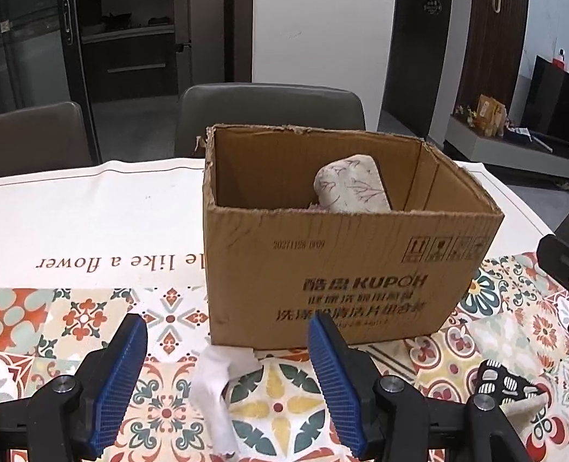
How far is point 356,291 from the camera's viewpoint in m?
0.25

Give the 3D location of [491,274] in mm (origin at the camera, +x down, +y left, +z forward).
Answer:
(59, -299, 406)

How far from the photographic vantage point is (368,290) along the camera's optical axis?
24.8cm

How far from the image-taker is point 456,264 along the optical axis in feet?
0.81

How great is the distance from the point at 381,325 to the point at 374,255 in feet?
0.30

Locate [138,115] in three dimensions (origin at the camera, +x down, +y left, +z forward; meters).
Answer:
(-1.073, 1.291, 2.695)

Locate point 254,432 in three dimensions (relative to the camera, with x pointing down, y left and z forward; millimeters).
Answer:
(159, 18, 229)

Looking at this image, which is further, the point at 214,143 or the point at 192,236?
the point at 192,236

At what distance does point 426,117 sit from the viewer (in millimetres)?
2754

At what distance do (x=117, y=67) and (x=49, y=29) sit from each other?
1931 millimetres

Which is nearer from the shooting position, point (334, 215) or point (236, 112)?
point (334, 215)

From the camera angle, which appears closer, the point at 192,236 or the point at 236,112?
the point at 192,236

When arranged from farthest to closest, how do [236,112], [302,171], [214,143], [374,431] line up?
[236,112], [302,171], [214,143], [374,431]

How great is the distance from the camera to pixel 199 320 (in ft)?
1.01

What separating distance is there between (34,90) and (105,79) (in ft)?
6.13

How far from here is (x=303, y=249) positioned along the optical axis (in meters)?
0.21

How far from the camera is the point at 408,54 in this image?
284.5cm

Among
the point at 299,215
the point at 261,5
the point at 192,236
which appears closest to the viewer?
the point at 299,215

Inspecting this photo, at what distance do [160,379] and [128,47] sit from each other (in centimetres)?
328.1

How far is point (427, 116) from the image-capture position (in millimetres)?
2725

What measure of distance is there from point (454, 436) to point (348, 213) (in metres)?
0.15

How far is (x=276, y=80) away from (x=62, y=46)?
3.093 feet

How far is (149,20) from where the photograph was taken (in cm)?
267.1
